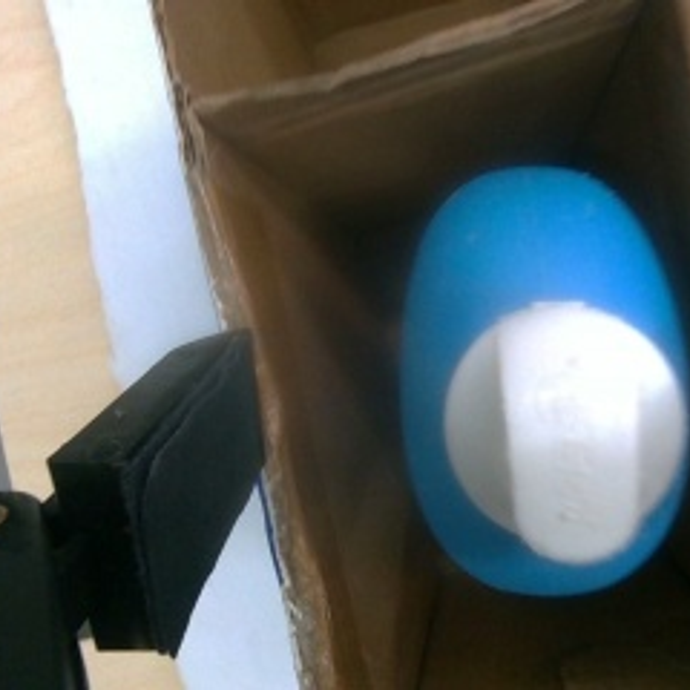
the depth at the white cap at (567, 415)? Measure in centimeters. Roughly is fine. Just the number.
8

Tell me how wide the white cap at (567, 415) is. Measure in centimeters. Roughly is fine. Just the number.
3

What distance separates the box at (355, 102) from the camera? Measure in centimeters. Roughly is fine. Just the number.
13

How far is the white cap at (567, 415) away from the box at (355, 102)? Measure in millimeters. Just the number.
84

